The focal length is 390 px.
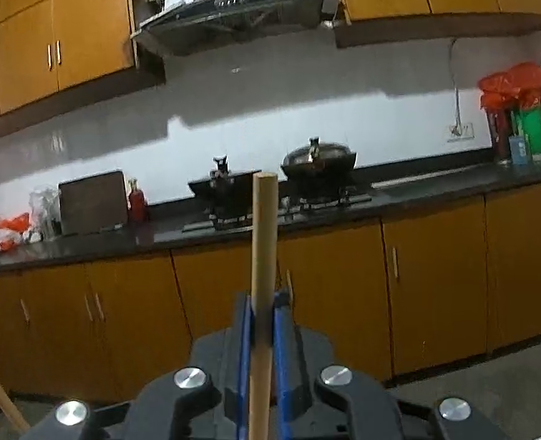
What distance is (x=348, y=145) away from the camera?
1823 millimetres

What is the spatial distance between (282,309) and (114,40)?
1.712 metres

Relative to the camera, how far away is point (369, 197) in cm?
146.1

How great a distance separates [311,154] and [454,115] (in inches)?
35.02

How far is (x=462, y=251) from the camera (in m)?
1.294

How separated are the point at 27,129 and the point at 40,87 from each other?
1.879 feet

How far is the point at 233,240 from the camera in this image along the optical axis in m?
1.340

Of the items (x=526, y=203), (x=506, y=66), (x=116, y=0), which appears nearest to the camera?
(x=526, y=203)

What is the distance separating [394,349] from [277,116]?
3.906 ft

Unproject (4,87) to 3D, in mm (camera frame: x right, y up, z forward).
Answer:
(-1346, 664, 1518)

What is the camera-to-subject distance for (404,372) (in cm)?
139.2

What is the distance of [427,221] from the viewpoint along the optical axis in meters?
1.288

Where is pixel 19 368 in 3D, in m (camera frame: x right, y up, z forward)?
(-1.252, -0.759, 1.522)

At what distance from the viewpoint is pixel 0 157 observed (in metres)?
1.974

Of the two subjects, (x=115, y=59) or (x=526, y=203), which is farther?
(x=115, y=59)

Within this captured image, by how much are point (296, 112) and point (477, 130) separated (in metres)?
0.962

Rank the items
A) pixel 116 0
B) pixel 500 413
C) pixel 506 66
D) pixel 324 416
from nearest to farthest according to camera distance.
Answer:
pixel 324 416 → pixel 500 413 → pixel 116 0 → pixel 506 66

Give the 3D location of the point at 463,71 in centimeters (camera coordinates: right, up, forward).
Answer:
(102.2, 77.1, 172.4)

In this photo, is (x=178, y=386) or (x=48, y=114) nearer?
(x=178, y=386)

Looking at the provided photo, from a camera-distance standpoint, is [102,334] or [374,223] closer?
[374,223]

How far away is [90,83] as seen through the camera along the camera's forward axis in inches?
60.34

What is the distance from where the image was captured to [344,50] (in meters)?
1.762

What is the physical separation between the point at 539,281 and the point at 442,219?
22.05 inches
